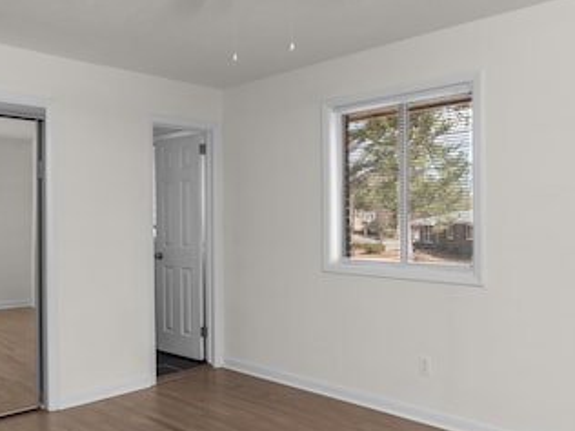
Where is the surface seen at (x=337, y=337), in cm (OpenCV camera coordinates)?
(37, 93, 447)

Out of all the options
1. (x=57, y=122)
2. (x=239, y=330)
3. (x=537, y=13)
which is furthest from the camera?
(x=239, y=330)

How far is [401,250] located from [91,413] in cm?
247

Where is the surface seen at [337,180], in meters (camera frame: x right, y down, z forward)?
(0.37, -0.27, 4.56)

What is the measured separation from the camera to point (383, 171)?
14.2 feet

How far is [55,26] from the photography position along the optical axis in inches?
137

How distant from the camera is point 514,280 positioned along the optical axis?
358 centimetres

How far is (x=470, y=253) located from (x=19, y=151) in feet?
10.4

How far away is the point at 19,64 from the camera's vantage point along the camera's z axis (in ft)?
12.9

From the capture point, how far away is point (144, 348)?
15.4 feet

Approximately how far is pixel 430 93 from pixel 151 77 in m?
2.24

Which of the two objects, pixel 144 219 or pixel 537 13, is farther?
pixel 144 219

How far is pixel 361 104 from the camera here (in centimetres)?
435

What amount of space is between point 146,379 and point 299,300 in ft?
4.59

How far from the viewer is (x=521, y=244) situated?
11.7 ft

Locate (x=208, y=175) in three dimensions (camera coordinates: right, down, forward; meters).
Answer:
(-0.73, -0.37, 5.29)

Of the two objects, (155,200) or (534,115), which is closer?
(534,115)

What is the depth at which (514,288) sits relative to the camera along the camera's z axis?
11.7 ft

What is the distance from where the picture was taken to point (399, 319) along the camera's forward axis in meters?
4.10

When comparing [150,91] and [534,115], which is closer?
[534,115]

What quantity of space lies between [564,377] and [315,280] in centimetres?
185

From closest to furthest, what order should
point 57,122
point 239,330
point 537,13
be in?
1. point 537,13
2. point 57,122
3. point 239,330

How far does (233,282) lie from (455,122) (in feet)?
7.86
